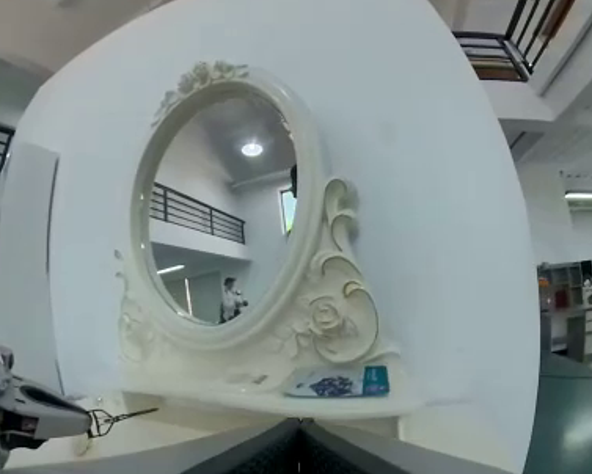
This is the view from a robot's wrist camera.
What is the Euclidean distance between the spot at 187,193 and the spot at 201,182 (centimetres)?
Answer: 5 centimetres
What distance is there between the spot at 222,121 and the spot at 255,127 (centimetres)?
Answer: 11 centimetres
Say the depth of the spot at 369,110. Give it in centimetres.
Answer: 48 centimetres
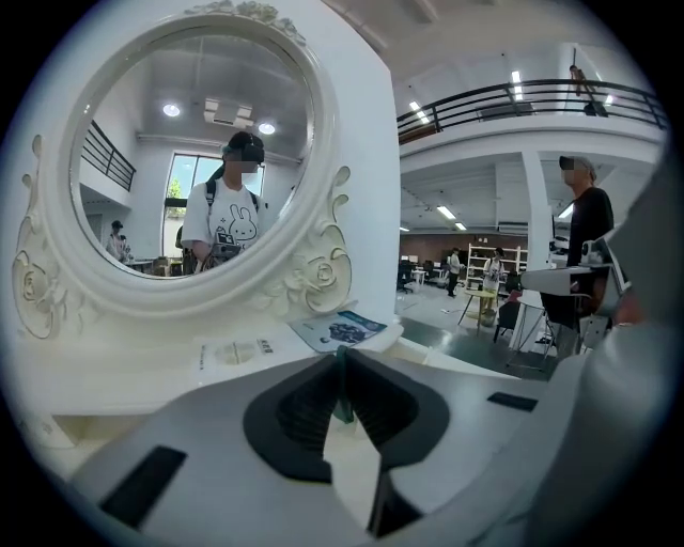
What is the Euclidean distance between the spot at 375,223 and the spot at 432,254 (centimetres)?
Answer: 562 centimetres
What distance is there between the spot at 394,262 and the spot at 435,339 (centimetres)?
Answer: 208 centimetres
Say the depth of the spot at 375,223. Give it in centimetres.
Answer: 48 centimetres
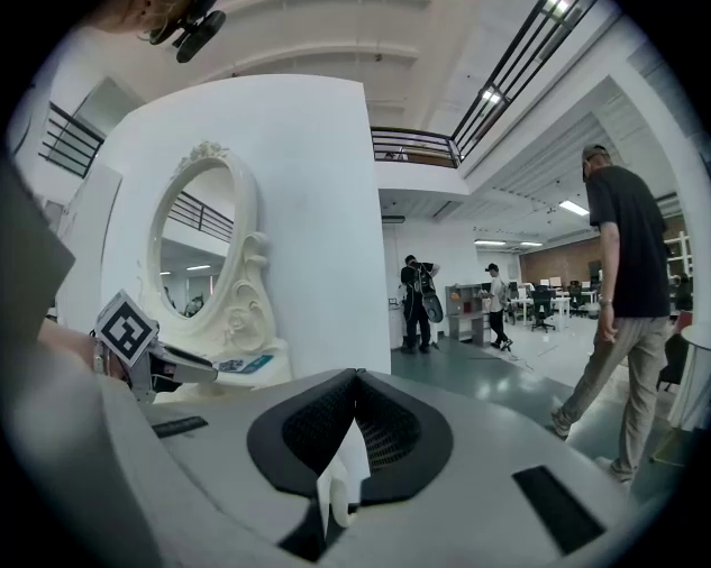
What is the Euclidean distance between the spot at 404,188 and the spot at 459,236 (centimetres)?
Answer: 223 centimetres
What distance is there between the spot at 257,372 and the spot at 425,362 (centimetres)?
Answer: 248 centimetres
Say the depth of the spot at 404,188. Give it in centimetres.
Answer: 213 centimetres
